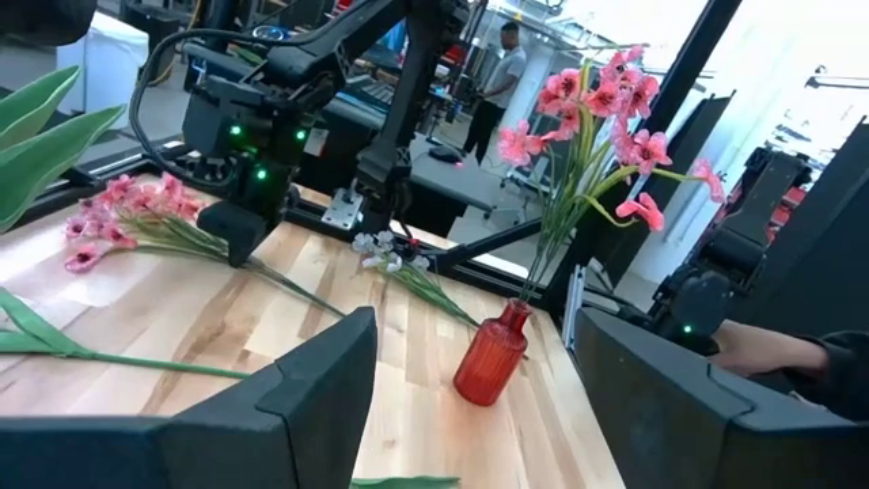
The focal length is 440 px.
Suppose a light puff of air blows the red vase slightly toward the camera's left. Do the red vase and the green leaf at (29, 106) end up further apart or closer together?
closer together
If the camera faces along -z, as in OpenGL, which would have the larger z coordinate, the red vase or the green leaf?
the green leaf
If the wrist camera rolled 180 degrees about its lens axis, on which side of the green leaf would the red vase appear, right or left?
left
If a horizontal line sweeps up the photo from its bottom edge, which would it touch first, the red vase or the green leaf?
the red vase
